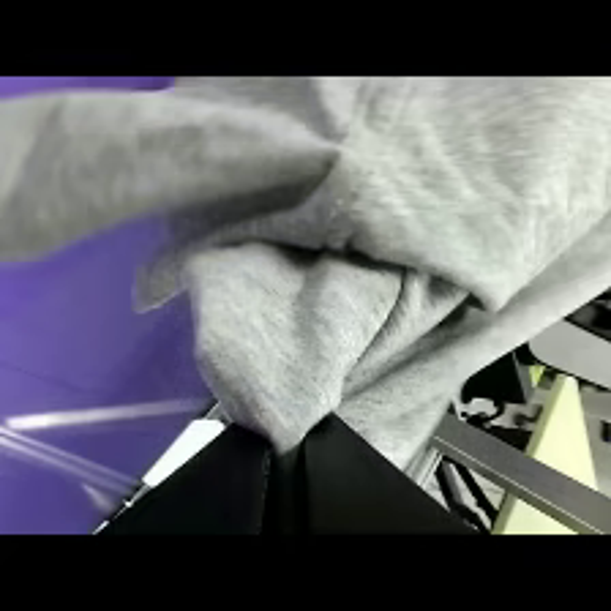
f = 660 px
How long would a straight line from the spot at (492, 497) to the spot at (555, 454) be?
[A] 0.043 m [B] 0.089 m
B
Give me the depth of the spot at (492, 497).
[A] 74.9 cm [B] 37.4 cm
A
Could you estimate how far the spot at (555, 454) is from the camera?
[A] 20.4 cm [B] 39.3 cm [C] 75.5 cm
C
